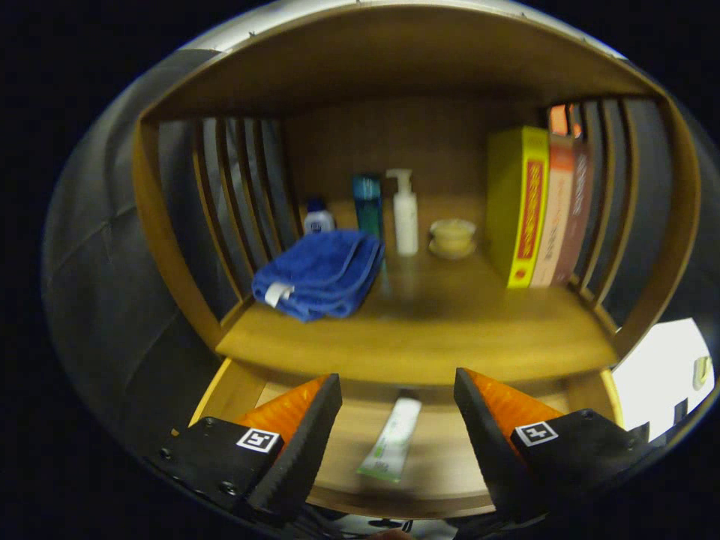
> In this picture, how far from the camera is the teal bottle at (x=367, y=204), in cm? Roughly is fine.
about 43 centimetres
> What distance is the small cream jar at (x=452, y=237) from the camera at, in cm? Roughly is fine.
about 41 centimetres
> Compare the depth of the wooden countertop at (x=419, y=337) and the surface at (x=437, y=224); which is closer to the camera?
the wooden countertop at (x=419, y=337)
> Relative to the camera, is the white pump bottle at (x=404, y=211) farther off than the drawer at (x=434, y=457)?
yes
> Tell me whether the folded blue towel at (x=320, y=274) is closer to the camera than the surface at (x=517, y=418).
no
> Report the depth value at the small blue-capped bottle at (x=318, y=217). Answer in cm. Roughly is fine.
about 50 centimetres
